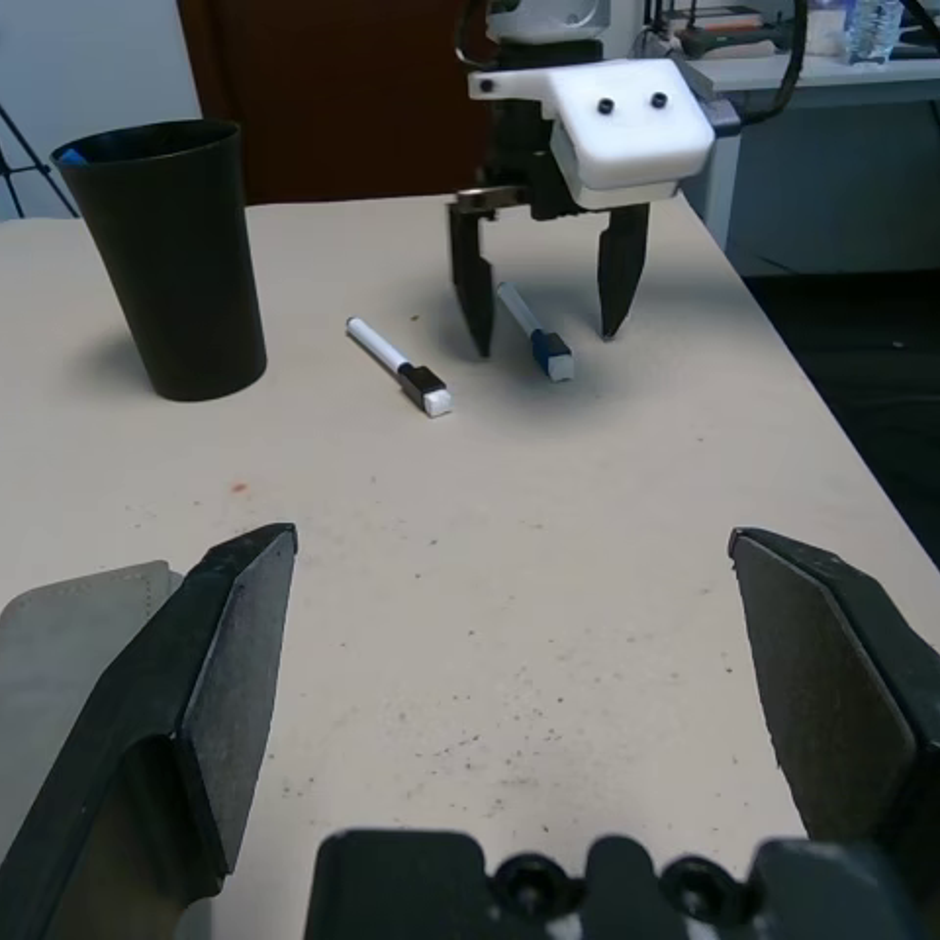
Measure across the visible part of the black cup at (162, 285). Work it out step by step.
Physical span ≈ 13.0 cm
Endpoints: (144, 127), (175, 398)
Span in pixels = √((175 − 144)² + (398 − 127)²) = 273 px
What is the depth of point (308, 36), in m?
1.781
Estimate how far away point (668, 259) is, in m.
0.473
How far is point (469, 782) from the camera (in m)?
0.196
